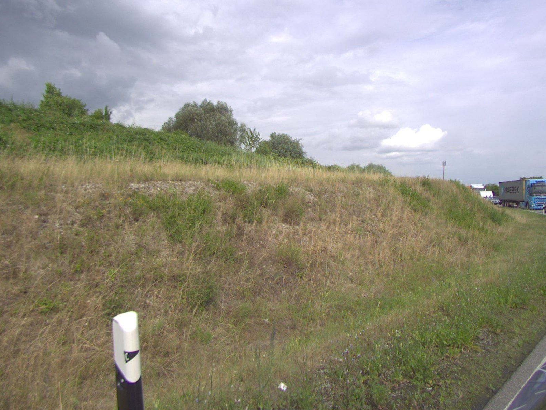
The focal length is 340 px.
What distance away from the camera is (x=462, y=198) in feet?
68.7

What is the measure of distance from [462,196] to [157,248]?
2093 centimetres

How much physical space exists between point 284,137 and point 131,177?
68721 millimetres

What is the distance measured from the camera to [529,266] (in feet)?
24.5

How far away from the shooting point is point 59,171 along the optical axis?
23.5 feet

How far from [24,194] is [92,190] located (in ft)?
3.37

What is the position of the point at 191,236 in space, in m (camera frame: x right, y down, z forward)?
(-1.50, 0.56, 6.33)

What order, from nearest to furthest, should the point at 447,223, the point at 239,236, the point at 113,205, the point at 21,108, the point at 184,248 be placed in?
1. the point at 184,248
2. the point at 113,205
3. the point at 239,236
4. the point at 447,223
5. the point at 21,108

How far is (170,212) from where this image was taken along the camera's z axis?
6504 millimetres

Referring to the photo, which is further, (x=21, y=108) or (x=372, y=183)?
(x=21, y=108)

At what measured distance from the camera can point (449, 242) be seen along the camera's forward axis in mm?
11661

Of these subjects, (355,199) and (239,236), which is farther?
(355,199)

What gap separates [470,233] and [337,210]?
7.16 metres

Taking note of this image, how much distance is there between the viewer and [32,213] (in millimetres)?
5396

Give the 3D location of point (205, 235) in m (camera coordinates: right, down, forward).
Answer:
(-1.26, 0.55, 6.33)

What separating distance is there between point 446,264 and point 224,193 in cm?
629

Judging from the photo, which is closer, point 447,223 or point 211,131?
point 447,223

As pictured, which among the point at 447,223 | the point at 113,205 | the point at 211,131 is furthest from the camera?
the point at 211,131

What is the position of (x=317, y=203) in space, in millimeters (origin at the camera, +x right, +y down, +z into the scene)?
(1319, -56, 9893)

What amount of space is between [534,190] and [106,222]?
51.8m

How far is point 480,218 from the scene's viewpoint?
1671 centimetres

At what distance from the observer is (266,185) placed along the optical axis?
915 cm

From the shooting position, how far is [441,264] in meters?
9.34
